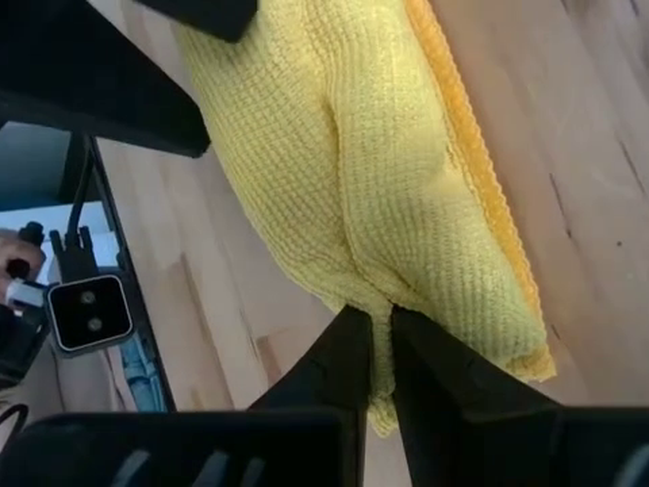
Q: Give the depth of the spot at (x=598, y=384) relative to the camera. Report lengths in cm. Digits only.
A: 8.7
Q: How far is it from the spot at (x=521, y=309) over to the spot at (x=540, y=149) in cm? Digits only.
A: 3.3
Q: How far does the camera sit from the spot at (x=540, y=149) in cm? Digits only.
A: 8.7
